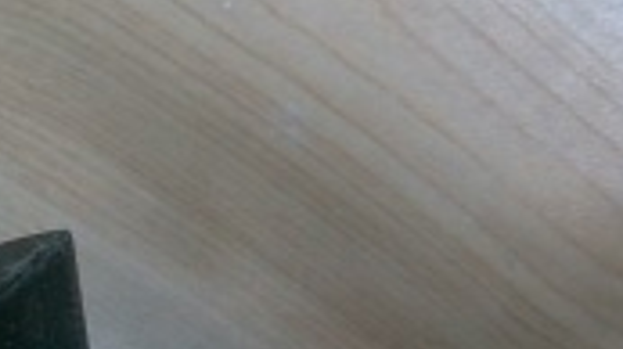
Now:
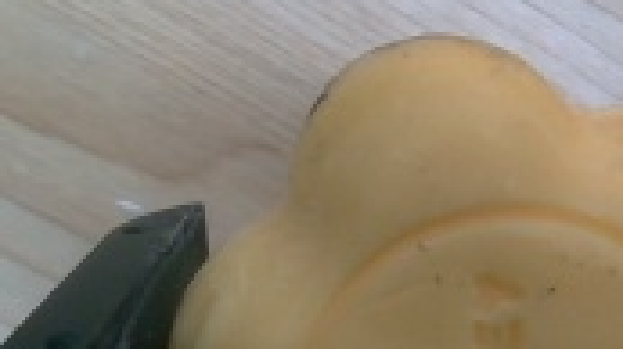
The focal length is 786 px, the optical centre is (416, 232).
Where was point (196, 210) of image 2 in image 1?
on the gripper
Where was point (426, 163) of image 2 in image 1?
out of view
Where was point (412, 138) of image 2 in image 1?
out of view
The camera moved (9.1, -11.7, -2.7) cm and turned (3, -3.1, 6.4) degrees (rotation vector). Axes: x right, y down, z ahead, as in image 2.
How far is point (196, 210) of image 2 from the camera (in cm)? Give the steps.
In image 1: it moves with the camera, so can't triangulate
Depth by eye ~ 9.2 cm
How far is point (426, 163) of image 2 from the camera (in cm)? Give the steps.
In image 1: out of view, so can't triangulate
Depth by eye ~ 6.4 cm
